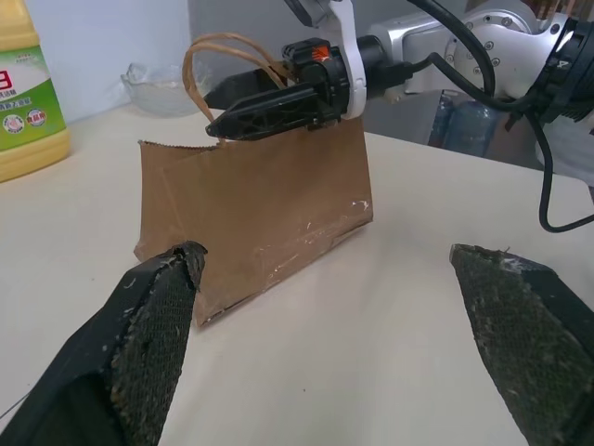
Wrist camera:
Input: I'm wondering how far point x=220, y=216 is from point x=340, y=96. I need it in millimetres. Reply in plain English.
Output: The real-world distance between point x=340, y=96 and point x=220, y=216 is approximately 114 millimetres.
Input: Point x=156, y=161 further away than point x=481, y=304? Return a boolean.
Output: True
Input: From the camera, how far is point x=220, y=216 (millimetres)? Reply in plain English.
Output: Along the camera's viewing axis, point x=220, y=216 is 260 millimetres out.
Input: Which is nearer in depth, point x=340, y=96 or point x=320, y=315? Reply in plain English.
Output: Comparing point x=340, y=96 and point x=320, y=315, the smaller distance from the camera belongs to point x=340, y=96.
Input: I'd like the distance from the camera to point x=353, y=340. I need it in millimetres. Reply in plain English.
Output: Judging by eye, point x=353, y=340 is 285 millimetres from the camera.
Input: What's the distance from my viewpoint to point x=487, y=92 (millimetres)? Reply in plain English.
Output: The range from the camera to point x=487, y=92 is 231 millimetres.
